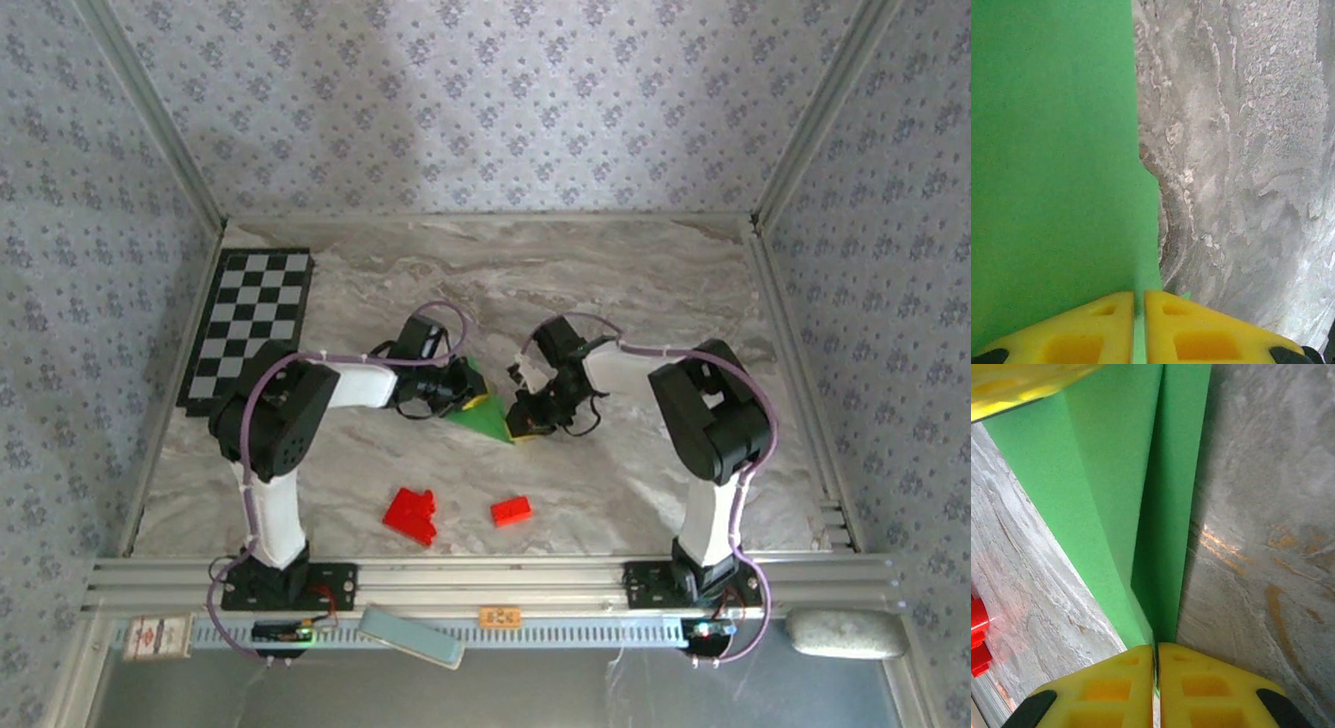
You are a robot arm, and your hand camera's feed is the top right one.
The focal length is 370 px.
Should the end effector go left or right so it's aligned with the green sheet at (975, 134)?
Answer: left
